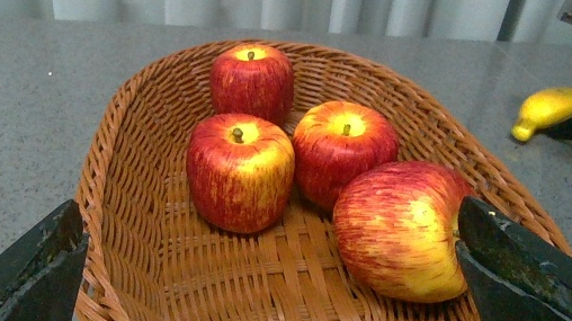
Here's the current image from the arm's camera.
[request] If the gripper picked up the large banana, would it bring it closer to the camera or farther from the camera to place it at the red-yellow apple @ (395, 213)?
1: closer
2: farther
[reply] 1
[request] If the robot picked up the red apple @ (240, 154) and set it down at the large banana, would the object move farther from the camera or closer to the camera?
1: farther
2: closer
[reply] 1
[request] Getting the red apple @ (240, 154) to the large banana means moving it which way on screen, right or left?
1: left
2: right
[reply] 2
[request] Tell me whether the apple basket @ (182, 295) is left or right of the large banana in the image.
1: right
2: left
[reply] 2
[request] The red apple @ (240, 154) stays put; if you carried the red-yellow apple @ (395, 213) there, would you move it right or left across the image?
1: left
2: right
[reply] 1
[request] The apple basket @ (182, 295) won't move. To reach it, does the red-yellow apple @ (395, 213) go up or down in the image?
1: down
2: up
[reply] 1
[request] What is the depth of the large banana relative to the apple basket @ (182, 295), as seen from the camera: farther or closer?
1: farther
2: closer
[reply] 1
